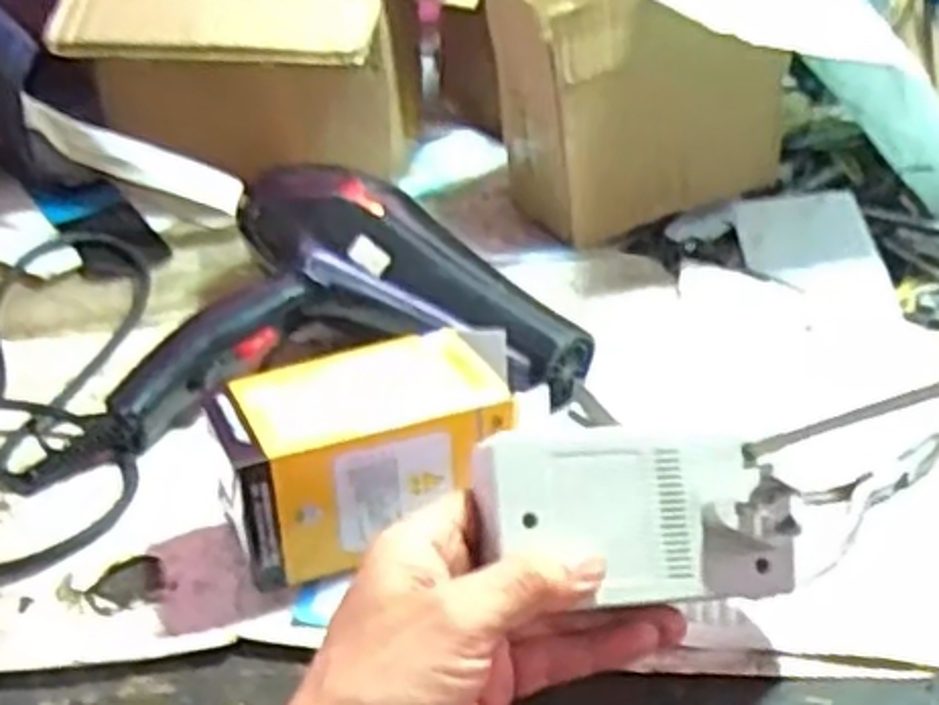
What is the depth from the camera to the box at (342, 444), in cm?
51.3
